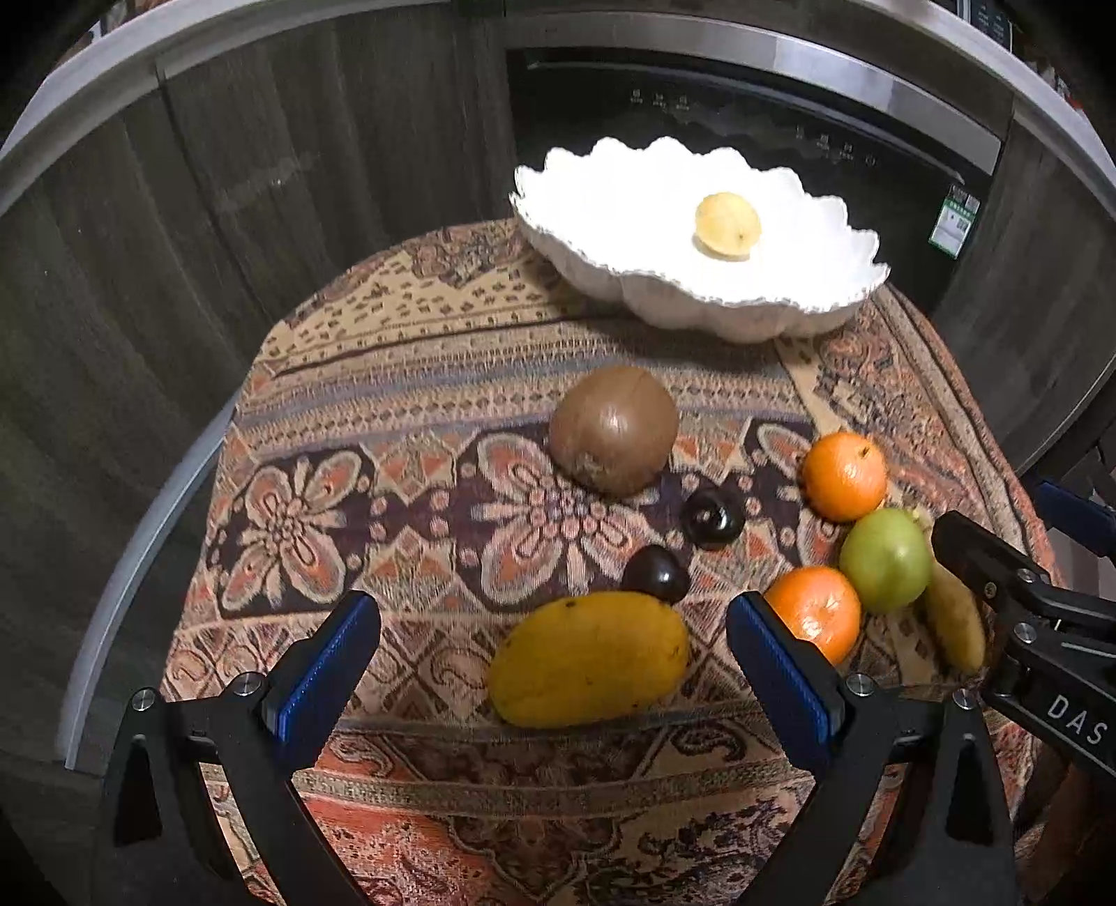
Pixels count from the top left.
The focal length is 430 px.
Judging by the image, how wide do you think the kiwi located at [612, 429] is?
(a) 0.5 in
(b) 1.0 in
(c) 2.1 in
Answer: c
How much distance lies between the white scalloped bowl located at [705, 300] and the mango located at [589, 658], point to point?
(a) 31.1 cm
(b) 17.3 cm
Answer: b
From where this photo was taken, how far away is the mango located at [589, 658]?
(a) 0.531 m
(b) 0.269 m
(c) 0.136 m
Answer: c
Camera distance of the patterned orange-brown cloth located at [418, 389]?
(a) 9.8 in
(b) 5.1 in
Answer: a
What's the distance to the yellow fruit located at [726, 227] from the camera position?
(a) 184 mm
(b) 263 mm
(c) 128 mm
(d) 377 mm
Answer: b
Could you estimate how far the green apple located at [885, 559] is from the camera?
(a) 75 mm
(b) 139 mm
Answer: b
